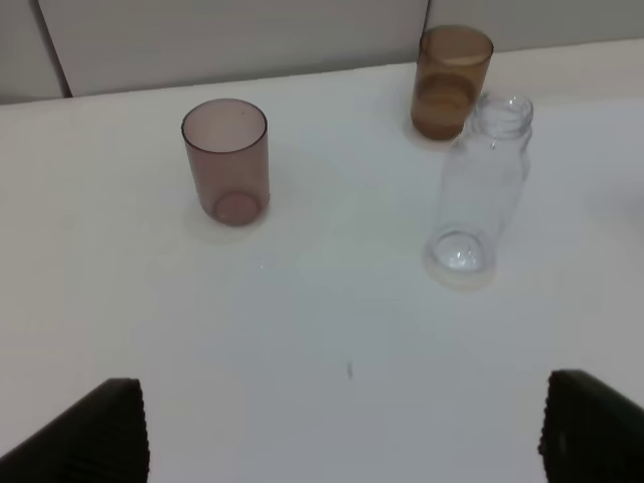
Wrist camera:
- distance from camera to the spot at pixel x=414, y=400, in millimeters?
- about 430 millimeters
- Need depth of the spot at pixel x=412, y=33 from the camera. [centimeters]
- about 70.4 centimeters
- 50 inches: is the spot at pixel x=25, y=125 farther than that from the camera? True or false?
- false
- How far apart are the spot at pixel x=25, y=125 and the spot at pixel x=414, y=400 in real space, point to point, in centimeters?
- about 47.8 centimeters
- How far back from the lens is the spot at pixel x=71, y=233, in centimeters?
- about 53.2 centimeters
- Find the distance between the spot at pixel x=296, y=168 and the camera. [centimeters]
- about 59.6 centimeters
